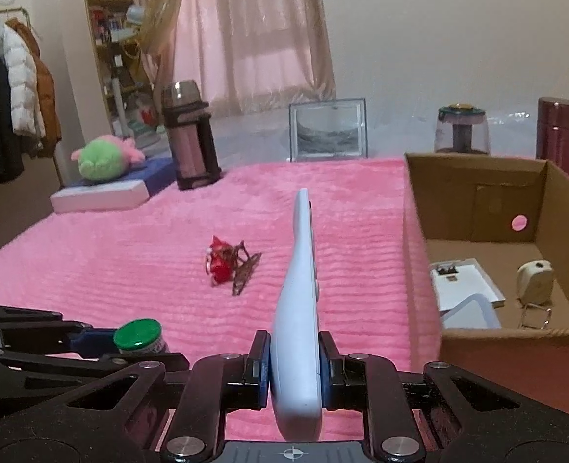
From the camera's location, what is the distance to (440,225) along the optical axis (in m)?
0.486

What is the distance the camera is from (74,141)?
6.052ft

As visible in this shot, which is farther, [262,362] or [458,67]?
[458,67]

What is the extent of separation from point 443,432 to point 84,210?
1.075m

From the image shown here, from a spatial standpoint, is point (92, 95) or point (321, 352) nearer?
point (321, 352)

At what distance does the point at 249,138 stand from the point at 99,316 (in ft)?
3.678

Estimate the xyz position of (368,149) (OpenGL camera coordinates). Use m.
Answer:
(0.224, 0.221, -0.957)

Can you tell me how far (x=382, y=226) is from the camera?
0.570 meters

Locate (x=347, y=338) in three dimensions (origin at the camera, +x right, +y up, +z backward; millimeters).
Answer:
(66, -111, -370)

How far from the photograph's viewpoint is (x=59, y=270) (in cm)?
63.7

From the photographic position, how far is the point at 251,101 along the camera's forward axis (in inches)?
91.28

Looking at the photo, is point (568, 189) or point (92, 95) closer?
point (568, 189)

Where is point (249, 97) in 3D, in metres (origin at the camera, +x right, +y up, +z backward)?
(-0.233, 0.885, -2.311)

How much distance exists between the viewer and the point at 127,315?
472 millimetres

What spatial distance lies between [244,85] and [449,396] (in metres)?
2.446

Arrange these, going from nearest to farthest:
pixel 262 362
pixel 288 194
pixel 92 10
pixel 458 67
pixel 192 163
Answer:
1. pixel 262 362
2. pixel 288 194
3. pixel 192 163
4. pixel 458 67
5. pixel 92 10

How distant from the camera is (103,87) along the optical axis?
6.538 feet

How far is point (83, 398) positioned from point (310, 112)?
1.003 metres

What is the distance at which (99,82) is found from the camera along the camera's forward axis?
1.963m

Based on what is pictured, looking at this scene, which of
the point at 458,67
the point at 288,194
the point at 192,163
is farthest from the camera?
the point at 458,67

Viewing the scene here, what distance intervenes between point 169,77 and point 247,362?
2.649 meters

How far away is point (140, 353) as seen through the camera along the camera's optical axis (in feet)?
0.577

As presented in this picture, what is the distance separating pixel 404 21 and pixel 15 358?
61.37 inches
